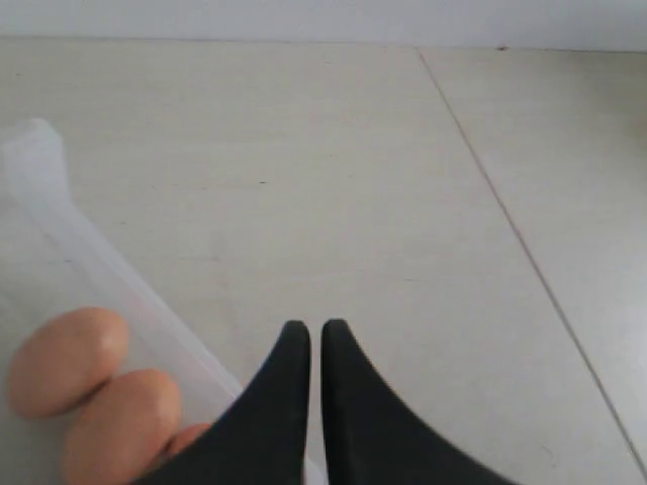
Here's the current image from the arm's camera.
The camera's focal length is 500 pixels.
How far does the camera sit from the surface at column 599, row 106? 22.9 inches
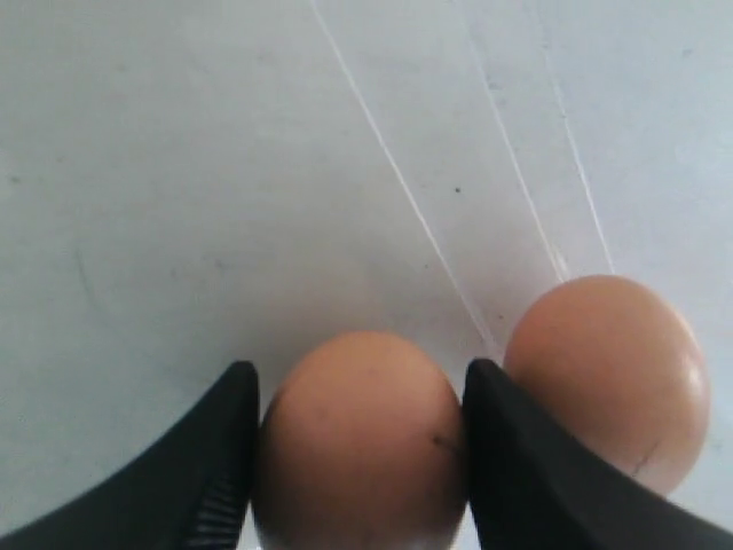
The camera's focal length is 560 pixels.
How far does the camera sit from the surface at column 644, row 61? 5.3 inches
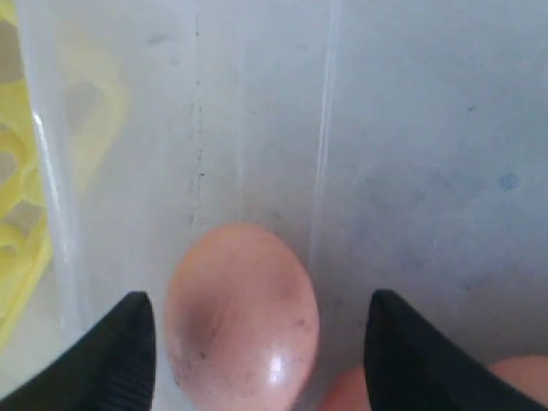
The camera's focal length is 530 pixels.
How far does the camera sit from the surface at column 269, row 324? 5.1 inches
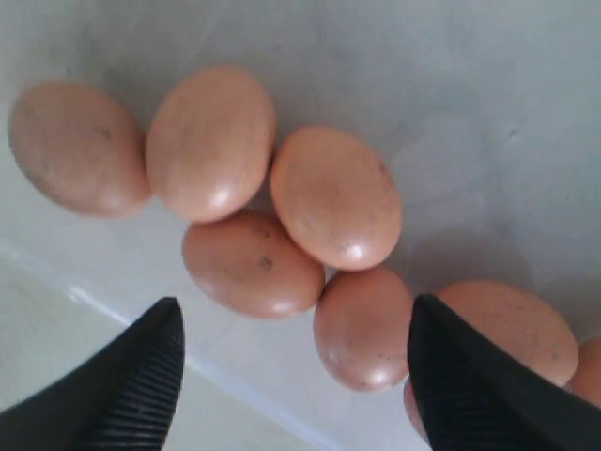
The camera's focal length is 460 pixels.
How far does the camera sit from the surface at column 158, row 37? 6.9 inches
